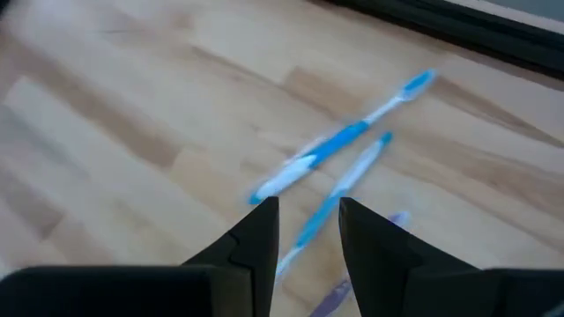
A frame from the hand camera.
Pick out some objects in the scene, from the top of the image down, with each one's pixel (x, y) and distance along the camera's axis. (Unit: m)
- blue toothbrush: [366, 159]; 0.231 m
- blue toothbrush: [306, 162]; 0.241 m

